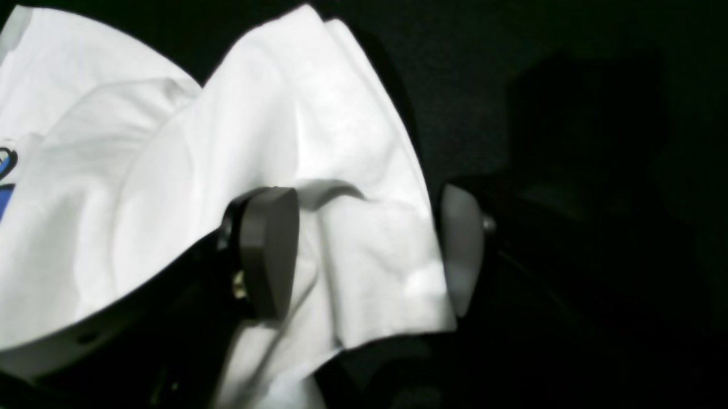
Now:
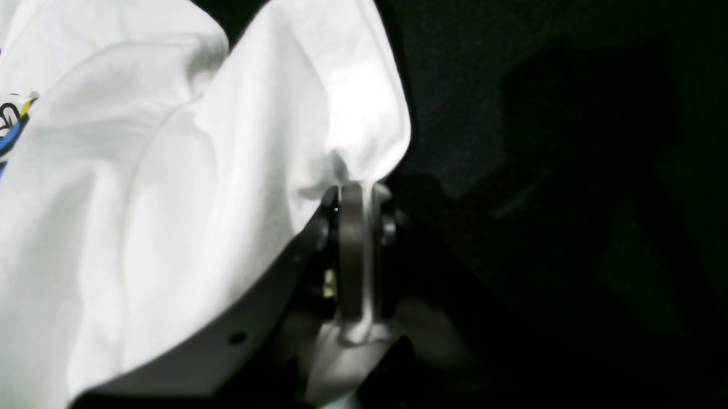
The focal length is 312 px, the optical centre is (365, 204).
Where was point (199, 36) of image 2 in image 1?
[165, 79]
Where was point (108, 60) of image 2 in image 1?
[91, 105]
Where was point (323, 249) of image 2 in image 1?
on the gripper
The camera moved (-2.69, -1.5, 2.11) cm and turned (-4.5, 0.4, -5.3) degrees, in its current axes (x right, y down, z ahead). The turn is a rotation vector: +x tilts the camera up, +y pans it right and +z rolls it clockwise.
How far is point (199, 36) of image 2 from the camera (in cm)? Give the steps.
Same point in image 1: (165, 79)
Lens distortion: small
With the camera's turn undone = (165, 79) rotated by (4.5, -0.4, 5.3) degrees = (168, 30)
Parallax in x = 168 - 199 = -31 px
Pixels from centre = 168 - 365 = -197 px
Depth = (focal length * move right - pixels from centre * move ahead) / parallax = (312 * (-2.69) - (-197) * 2.11) / (-31) = (-839.28 - (-415.67)) / (-31) = -423.61 / (-31) = 13.7 cm
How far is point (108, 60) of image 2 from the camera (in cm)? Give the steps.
Same point in image 1: (91, 105)
Lens distortion: small
With the camera's turn undone = (91, 105) rotated by (4.5, -0.4, 5.3) degrees = (90, 50)
Parallax in x = 90 - 108 = -18 px
Pixels from centre = 90 - 365 = -275 px
Depth = (focal length * move right - pixels from centre * move ahead) / parallax = (312 * (-2.69) - (-275) * 2.11) / (-18) = (-839.28 - (-580.25)) / (-18) = -259.03 / (-18) = 14.4 cm
